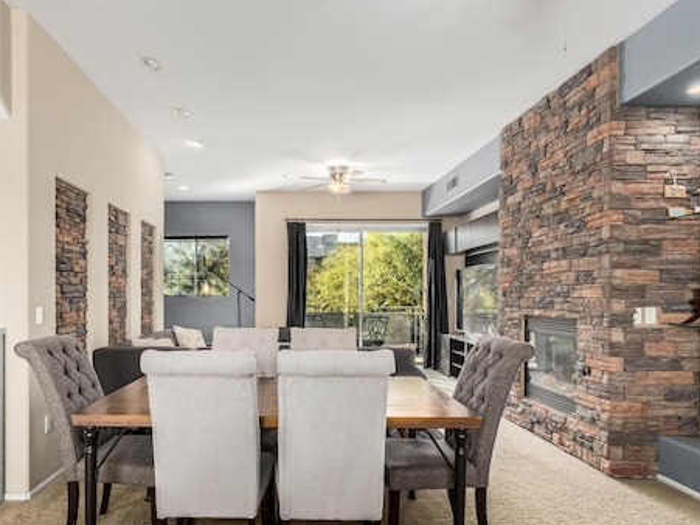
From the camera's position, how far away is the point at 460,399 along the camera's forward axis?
112 inches

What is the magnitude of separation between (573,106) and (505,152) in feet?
3.80

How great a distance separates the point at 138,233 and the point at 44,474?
8.70 ft

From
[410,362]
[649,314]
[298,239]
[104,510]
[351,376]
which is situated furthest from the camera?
[298,239]

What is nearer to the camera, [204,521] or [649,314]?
[204,521]

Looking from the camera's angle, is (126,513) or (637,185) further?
(637,185)

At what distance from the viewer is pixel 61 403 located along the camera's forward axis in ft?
7.05

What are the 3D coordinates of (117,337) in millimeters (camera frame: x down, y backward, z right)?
(706, -4548, -2185)

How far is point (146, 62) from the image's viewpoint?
352 cm

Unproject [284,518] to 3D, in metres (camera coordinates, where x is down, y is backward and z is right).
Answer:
(1.00, -1.95, -0.26)

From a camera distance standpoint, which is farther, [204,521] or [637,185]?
[637,185]

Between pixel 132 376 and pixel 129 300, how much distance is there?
1208 millimetres

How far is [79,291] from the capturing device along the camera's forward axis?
3.66 meters

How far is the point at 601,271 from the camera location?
368 centimetres

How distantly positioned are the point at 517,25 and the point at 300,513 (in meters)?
3.00

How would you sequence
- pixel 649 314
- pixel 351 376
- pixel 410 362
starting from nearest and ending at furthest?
pixel 351 376
pixel 649 314
pixel 410 362

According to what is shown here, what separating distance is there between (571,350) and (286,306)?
473 cm

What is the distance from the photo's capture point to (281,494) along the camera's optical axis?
6.49 feet

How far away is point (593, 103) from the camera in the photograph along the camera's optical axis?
3836 mm

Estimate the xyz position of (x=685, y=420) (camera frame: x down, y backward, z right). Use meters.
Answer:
(1.04, -3.57, 2.17)

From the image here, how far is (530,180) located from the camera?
15.5 ft

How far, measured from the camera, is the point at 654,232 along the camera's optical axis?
3635mm

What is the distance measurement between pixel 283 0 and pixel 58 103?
1643mm
